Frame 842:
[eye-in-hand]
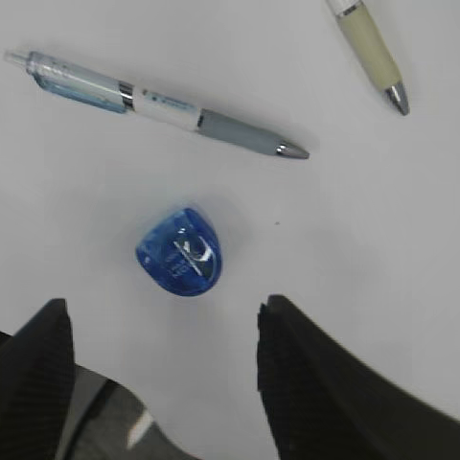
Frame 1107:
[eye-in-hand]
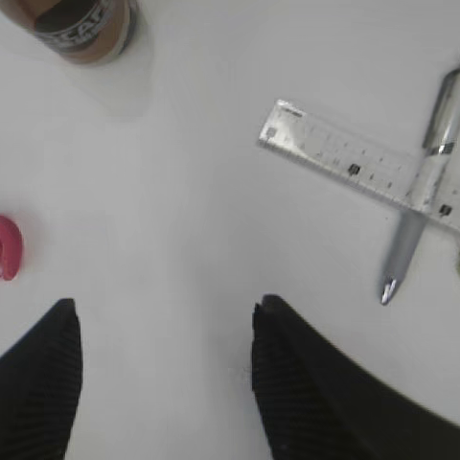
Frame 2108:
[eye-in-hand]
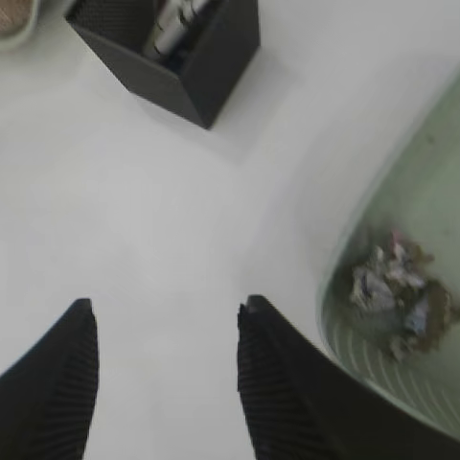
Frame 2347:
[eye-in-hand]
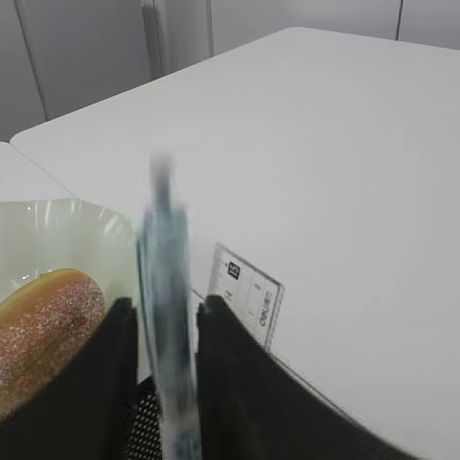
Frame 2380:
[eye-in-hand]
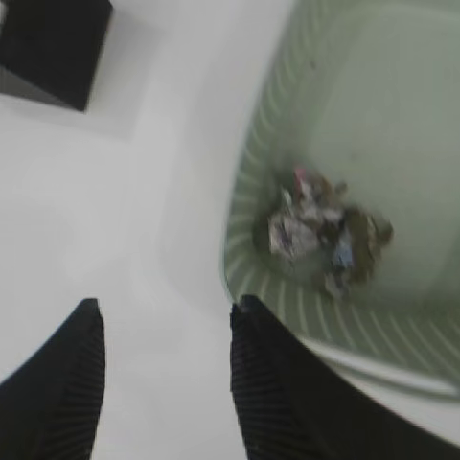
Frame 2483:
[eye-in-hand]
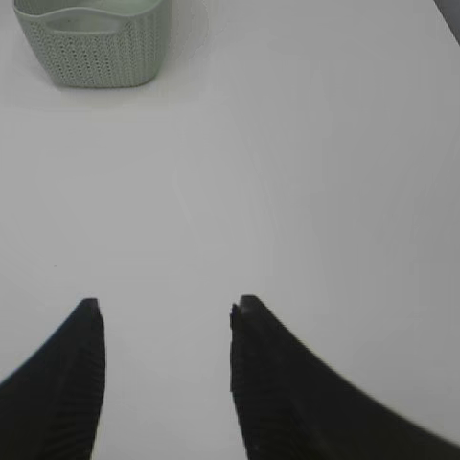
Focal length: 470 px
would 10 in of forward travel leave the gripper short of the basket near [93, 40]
Yes.

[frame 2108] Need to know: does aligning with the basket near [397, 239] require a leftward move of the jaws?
No.

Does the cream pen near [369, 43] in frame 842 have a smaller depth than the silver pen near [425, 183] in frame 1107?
Yes.

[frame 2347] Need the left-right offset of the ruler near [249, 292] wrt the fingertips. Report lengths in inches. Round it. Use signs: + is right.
1

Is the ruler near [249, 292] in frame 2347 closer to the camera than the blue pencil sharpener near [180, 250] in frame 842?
Yes.

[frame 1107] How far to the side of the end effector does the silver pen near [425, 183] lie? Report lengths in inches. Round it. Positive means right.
6

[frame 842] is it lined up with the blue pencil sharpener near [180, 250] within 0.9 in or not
No.

